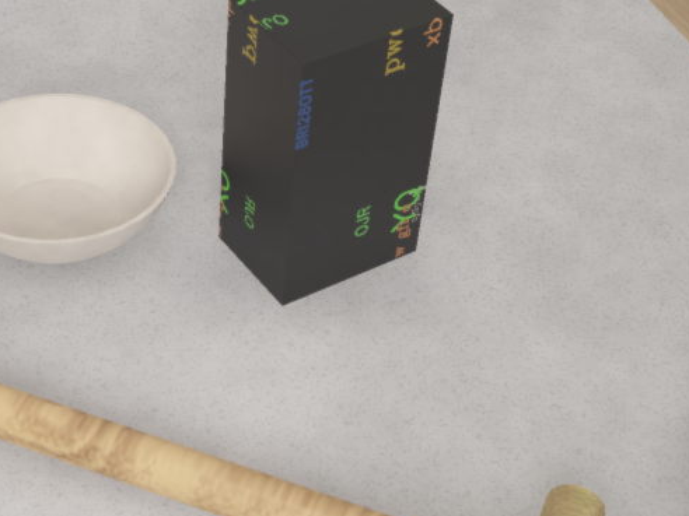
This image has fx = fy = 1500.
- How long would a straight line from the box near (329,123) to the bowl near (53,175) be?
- 19.8 centimeters.
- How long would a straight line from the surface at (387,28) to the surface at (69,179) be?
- 22.7 centimeters.
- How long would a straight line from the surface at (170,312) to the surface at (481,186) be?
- 20.8 centimeters.
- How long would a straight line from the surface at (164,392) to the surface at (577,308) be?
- 22.6 centimeters.
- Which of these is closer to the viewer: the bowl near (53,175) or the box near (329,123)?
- The box.
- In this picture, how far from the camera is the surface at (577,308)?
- 79.7 centimeters.
